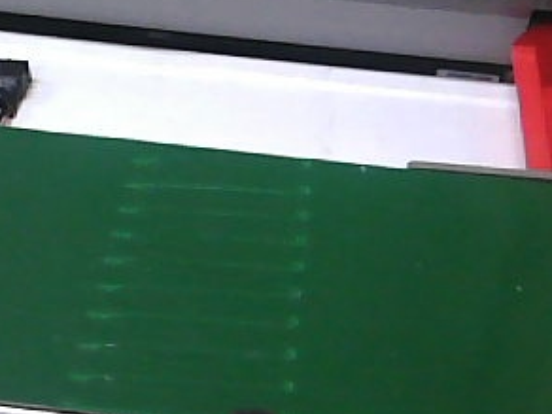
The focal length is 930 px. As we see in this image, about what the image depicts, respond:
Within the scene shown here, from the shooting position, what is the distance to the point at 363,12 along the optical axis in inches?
22.18

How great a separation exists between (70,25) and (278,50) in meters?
0.135

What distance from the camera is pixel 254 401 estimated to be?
323 millimetres

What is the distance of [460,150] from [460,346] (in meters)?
0.212

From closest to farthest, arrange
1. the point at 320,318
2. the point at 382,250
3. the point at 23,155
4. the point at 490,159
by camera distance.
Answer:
the point at 320,318, the point at 382,250, the point at 23,155, the point at 490,159

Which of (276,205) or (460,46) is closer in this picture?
(276,205)

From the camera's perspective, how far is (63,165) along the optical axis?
405 mm

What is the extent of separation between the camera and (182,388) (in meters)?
0.325

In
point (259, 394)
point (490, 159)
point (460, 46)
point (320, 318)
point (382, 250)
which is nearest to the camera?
point (259, 394)

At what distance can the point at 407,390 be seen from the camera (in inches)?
13.03

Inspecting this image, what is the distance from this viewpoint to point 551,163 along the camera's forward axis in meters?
0.491

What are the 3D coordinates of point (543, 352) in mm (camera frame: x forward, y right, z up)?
(347, 98, -53)

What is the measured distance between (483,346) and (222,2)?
12.03 inches

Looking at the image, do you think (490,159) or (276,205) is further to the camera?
(490,159)

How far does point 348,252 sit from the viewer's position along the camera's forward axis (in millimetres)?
378

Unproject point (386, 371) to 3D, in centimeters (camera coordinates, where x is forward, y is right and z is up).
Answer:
(33.6, 4.0, -5.9)

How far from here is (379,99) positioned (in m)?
0.567

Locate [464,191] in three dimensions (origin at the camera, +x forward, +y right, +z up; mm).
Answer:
(408, 81, 6)

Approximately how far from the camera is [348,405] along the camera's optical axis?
0.325 meters

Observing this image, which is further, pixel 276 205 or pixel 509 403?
pixel 276 205

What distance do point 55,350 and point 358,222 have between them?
0.445 ft

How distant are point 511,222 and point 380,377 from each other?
4.04 inches

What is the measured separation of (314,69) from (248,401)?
12.06 inches
